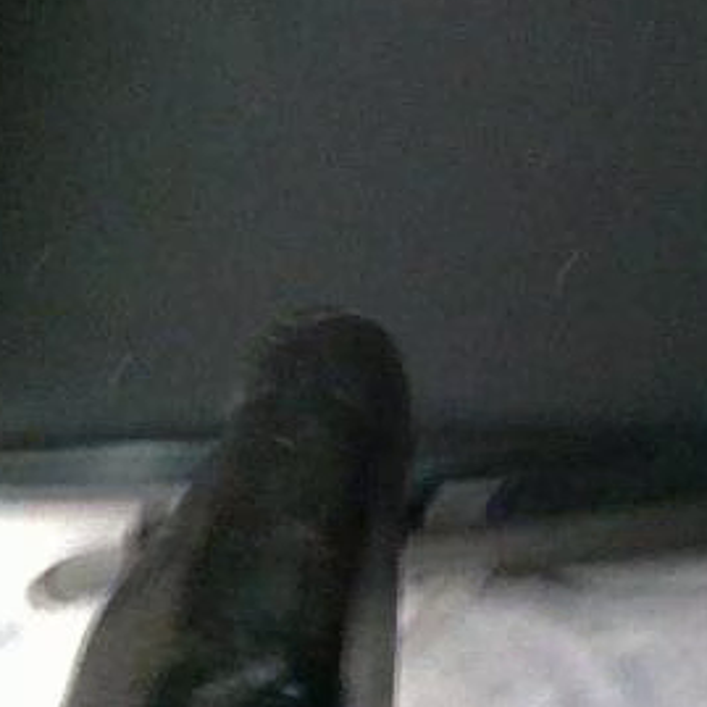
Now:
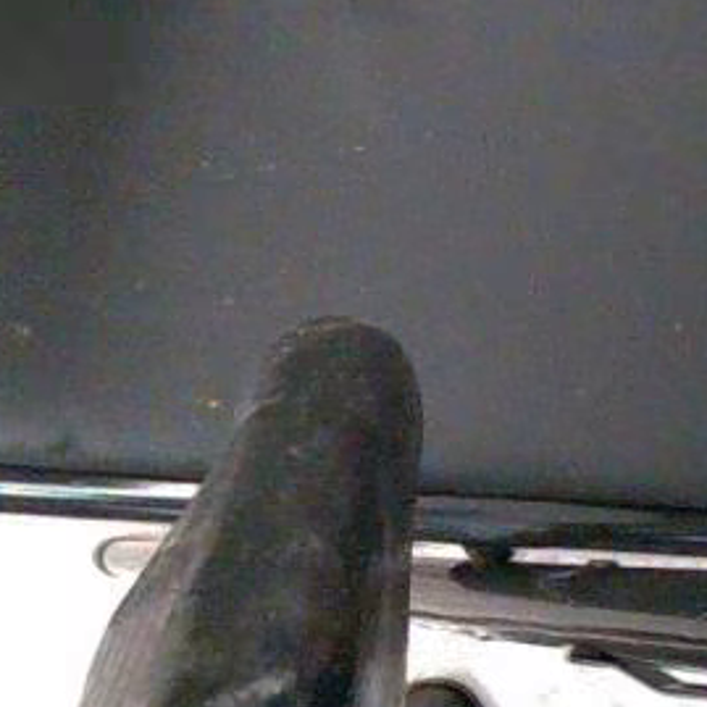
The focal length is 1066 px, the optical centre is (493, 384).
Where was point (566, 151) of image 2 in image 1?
[449, 122]
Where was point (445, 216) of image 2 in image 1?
[335, 189]
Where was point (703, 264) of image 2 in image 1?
[584, 224]
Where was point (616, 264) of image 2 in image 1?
[502, 228]
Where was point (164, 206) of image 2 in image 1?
[56, 190]
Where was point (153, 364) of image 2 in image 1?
[53, 344]
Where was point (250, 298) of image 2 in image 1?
[148, 276]
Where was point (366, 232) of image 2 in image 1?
[259, 207]
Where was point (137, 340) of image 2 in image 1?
[36, 322]
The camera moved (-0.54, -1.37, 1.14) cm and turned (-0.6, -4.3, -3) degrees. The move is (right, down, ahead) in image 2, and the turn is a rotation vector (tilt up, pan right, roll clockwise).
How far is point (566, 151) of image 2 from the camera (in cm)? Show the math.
In image 1: (449, 122)
Lens distortion: small
Corrected for the turn = (449, 122) rotated by (0.6, 4.3, 3) degrees = (543, 110)
Disparity in y = 110 - 151 = -41 px
Pixels from centre = 110 - 384 = -274 px
Depth = (focal length · move down - pixels from centre · move ahead) / disparity = (1066 · (-1.37) - (-274) · 1.14) / (-41) = (-1460.42 - (-312.36)) / (-41) = -1148.06 / (-41) = 28.0 cm
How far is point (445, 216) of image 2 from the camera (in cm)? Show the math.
In image 1: (335, 189)
Lens distortion: small
Corrected for the turn = (335, 189) rotated by (0.6, 4.3, 3) degrees = (426, 173)
Disparity in y = 173 - 216 = -43 px
Pixels from centre = 173 - 384 = -211 px
Depth = (focal length · move down - pixels from centre · move ahead) / disparity = (1066 · (-1.37) - (-211) · 1.14) / (-43) = (-1460.42 - (-240.54)) / (-43) = -1219.88 / (-43) = 28.4 cm
